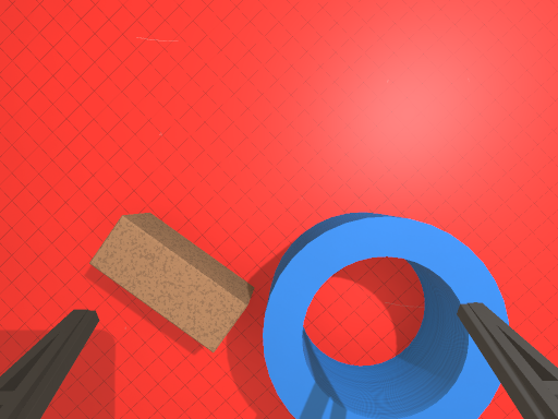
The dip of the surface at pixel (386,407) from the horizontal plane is 90°.
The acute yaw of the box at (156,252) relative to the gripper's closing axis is 36°.
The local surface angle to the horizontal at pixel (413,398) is 90°.
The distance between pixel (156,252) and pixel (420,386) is 15.0cm.
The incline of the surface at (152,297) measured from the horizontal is 0°.
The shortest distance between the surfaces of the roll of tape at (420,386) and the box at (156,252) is 1.0cm.
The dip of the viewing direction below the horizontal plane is 87°.
